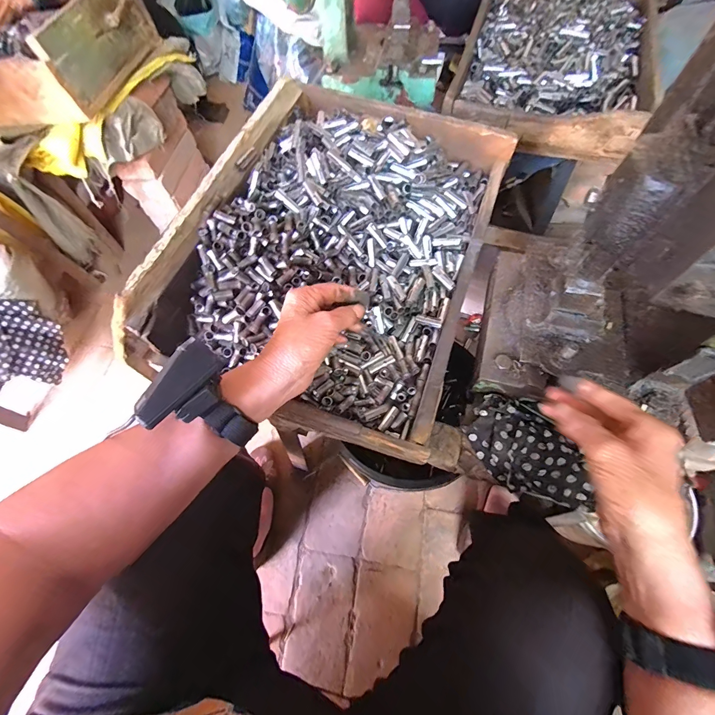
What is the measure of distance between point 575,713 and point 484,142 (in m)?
0.64

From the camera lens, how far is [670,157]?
25.4 cm

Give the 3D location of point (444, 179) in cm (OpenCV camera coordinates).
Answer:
(13.0, -26.6, 53.0)

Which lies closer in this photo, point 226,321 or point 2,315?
point 226,321

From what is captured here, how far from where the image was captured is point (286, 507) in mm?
755

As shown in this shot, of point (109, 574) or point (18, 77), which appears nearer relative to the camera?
point (109, 574)

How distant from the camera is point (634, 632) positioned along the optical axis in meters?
0.25

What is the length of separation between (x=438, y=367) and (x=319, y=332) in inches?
6.76

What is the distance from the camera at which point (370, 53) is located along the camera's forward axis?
68.7cm

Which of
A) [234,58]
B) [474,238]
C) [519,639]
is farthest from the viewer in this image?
[234,58]

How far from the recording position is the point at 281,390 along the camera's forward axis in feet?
1.03

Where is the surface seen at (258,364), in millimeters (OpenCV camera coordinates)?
(-87, 6, 311)

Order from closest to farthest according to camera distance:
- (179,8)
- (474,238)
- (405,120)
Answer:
1. (474,238)
2. (405,120)
3. (179,8)

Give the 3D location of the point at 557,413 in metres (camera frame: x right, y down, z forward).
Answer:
(0.183, 0.051, 0.324)

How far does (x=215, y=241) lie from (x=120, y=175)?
2.286ft

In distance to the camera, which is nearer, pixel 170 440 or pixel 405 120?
pixel 170 440

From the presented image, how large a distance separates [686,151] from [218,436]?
40.9cm

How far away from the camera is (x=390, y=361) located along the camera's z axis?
18.08 inches

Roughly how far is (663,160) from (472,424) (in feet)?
0.97

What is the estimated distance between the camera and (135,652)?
29.6 centimetres

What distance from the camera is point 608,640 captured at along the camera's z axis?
0.26 meters

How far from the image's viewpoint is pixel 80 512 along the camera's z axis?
9.52 inches

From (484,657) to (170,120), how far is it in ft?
4.08
